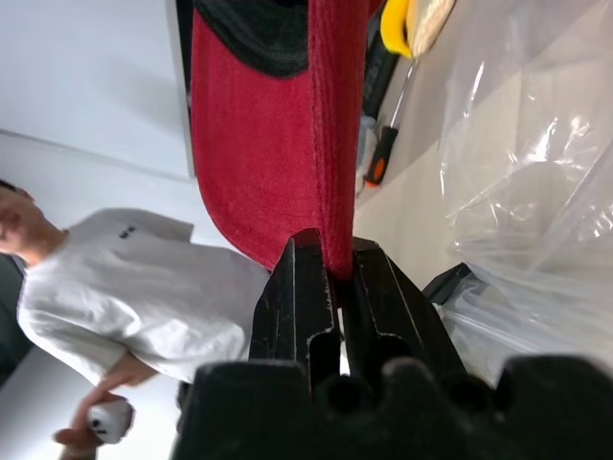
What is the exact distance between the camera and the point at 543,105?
0.825 feet

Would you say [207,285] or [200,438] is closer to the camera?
[200,438]

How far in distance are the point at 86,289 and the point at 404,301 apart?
0.96 m

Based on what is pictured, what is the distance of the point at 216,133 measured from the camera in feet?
0.66

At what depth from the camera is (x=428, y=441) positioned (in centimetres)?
4.7

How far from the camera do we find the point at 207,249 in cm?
101.0

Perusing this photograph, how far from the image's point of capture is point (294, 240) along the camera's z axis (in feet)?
0.28

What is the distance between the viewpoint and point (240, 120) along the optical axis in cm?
18.8

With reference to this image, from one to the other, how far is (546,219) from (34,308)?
99.7cm

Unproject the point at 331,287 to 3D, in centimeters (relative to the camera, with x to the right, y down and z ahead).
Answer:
(0.5, 1.1, 7.1)

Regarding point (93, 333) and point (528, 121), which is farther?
point (93, 333)

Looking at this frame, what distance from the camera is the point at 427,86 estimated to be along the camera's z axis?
0.47 metres

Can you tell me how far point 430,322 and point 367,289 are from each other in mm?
12

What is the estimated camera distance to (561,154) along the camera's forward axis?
229mm

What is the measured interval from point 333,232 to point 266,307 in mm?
19

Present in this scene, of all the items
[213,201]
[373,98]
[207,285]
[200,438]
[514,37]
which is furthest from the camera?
[207,285]

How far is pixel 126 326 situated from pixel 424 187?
0.75 metres

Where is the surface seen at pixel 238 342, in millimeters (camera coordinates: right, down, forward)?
(-152, 265, 886)

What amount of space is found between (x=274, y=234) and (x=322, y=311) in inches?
4.36

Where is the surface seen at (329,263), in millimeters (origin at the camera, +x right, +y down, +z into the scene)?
(5, 7, 75)

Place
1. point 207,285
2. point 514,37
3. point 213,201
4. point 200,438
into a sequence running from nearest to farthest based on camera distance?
point 200,438 → point 213,201 → point 514,37 → point 207,285

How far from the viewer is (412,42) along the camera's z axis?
497 millimetres
